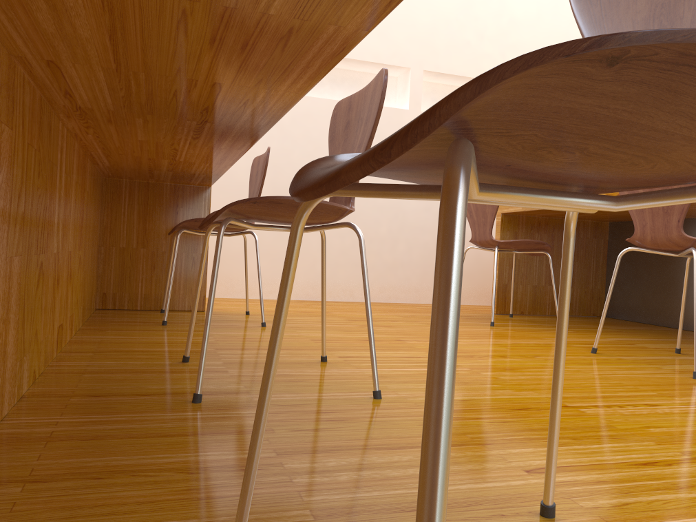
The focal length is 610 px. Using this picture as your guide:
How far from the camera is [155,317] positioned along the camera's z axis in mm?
2395

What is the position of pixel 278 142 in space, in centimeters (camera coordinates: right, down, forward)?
(-41, -69, 356)

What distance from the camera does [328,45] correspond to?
0.78 metres

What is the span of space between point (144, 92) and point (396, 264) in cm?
283

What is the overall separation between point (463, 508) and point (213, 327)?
1611 millimetres

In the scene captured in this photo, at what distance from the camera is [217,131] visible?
1.42 meters

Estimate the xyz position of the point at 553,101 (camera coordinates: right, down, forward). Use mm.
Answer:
(97, -75, 289)

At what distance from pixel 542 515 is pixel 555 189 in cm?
42

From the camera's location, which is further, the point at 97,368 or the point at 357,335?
the point at 357,335

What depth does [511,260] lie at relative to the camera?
3394 mm

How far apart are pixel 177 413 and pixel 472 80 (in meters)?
0.93

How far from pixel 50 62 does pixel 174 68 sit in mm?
189

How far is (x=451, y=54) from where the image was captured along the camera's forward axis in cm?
389

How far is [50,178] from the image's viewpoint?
1.30m

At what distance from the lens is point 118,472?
2.53 feet

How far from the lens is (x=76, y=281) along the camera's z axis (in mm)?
1850

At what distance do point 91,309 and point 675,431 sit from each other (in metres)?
2.05

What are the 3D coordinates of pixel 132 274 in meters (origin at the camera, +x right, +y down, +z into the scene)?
(-0.92, 0.06, 2.61)

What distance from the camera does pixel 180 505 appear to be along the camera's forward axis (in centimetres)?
68

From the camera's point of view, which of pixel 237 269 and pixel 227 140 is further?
pixel 237 269

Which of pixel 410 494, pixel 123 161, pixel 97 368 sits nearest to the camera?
pixel 410 494

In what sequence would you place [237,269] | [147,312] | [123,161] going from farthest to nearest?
[237,269] → [147,312] → [123,161]
